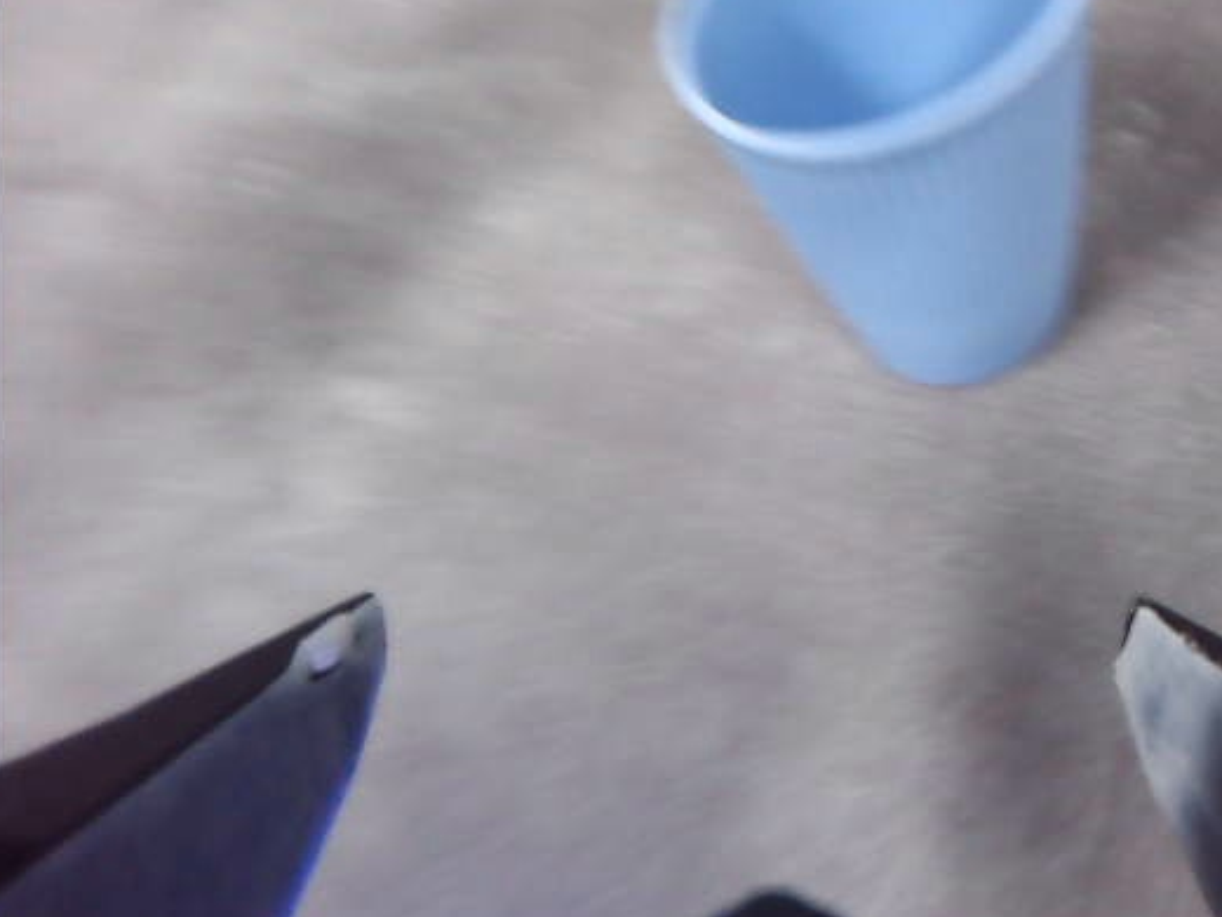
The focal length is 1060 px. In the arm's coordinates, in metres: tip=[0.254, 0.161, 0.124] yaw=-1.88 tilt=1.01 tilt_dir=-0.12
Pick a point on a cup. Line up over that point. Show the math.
Cup: at (873, 34)
Spot straight below the gripper: (910, 844)
Offset right in the image ≈ 0.018 m (measured parallel to the ground, though from here the point appears left of the landing spot)
Offset up in the image ≈ 0.161 m
Image right, in the arm's axes = (cos(yaw), sin(yaw)) = (cos(-1.88), sin(-1.88)) = (-0.304, -0.953)
Image up, in the arm's axes = (-sin(yaw), cos(yaw)) = (0.953, -0.304)
Move = offset right × image right + offset up × image up = 0.018 × (-0.304, -0.953) + 0.161 × (0.953, -0.304) = (0.148, -0.066) m
Goal = tip + move = (0.254, 0.161) + (0.148, -0.066) = (0.402, 0.095) m
Distance to move = √(0.148² + (-0.066)²) = 0.162 m
Already lined up (within 0.02 m)? 0.162 ≥ 0.02, so no
